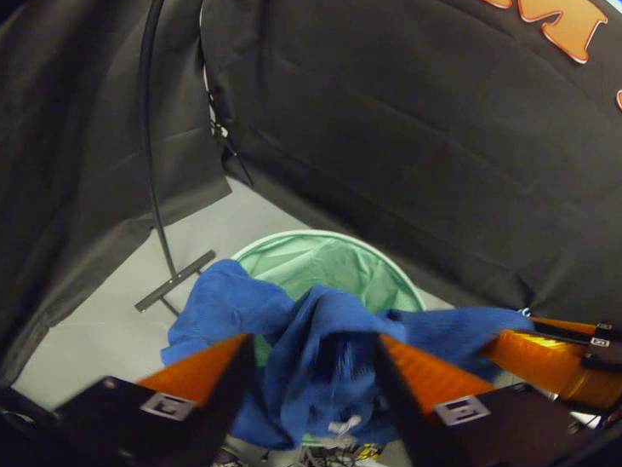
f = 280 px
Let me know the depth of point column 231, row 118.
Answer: Maybe 82.9 centimetres.
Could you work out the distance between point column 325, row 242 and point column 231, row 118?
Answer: Approximately 66.1 centimetres.
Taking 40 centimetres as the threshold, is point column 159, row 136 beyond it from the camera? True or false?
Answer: True.
